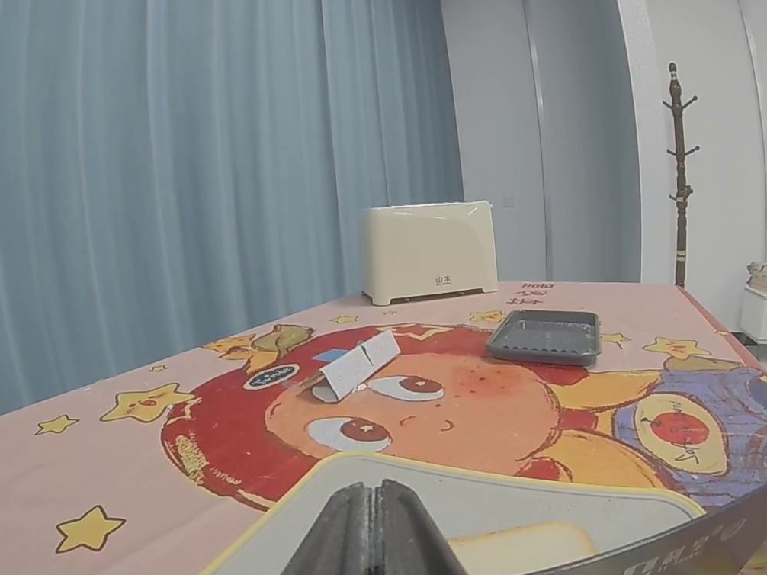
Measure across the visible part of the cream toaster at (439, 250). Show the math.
Real span ≈ 23.0 cm
Edges: (363, 257), (494, 246)
Apparent span = √((494 - 363)² + (257 - 246)²) = 131 px
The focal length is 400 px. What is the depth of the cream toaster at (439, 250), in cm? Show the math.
Distance from the camera = focal length × real span / apparent span = 400 × 23.0 / 131 = 70.2 cm
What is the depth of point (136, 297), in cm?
89.0
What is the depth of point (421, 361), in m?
0.380
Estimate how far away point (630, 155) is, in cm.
146.5
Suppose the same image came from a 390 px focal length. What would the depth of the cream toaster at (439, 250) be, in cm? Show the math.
Distance from the camera = focal length × real span / apparent span = 390 × 23.0 / 131 = 68.5 cm
